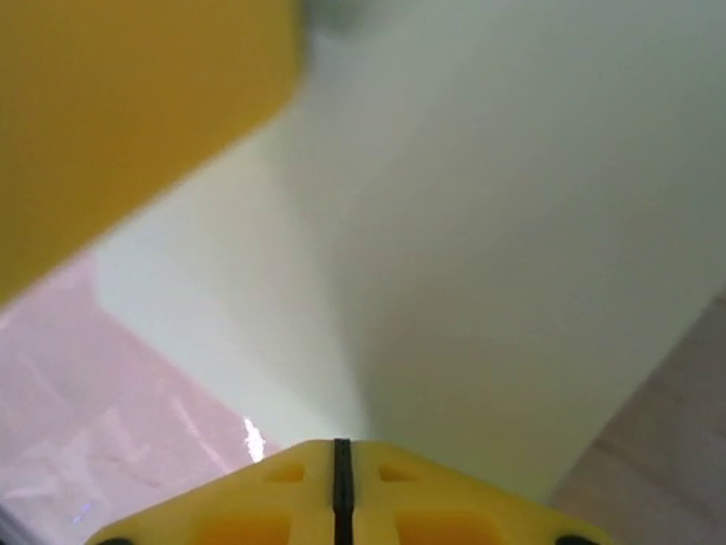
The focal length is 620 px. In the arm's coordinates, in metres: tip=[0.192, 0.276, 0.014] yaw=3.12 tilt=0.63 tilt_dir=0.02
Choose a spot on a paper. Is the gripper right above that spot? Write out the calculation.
Paper: at (530, 222)
Where the gripper would land: (369, 443)
Offset right in the picture: about 0.021 m
Offset up in the picture: about 0.044 m
Picture right, in the arm's axes = (cos(yaw), sin(yaw)) = (cos(3.12), sin(3.12)) = (-1.000, 0.022)
Picture up, in the arm's axes = (-sin(yaw), cos(yaw)) = (-0.022, -1.000)
Move = offset right * picture right + offset up * picture up = 0.021 * (-1.000, 0.022) + 0.044 * (-0.022, -1.000) = (-0.022, -0.044) m
Target = tip + move = (0.192, 0.276) + (-0.022, -0.044) = (0.170, 0.232) m
Distance to move = sqrt((-0.022)^2 + (-0.044)^2) = 0.049 m
Lined up (within 0.02 m)? 0.049 >= 0.02, so no
